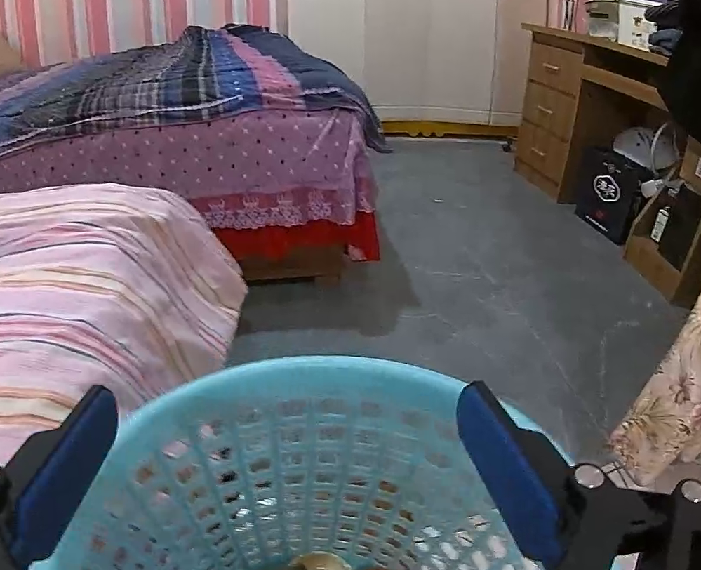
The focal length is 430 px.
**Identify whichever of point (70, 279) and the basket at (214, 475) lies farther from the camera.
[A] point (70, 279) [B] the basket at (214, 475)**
[A]

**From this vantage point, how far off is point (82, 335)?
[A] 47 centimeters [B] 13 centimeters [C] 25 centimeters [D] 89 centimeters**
[C]

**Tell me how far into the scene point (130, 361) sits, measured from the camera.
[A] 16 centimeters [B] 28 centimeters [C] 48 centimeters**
[B]

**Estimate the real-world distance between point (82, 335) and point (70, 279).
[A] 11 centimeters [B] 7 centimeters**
[B]

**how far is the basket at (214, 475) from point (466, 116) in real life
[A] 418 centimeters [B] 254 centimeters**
[B]

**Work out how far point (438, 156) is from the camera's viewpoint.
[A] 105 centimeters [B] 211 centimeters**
[B]

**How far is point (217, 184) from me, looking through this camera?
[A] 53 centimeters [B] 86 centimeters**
[B]

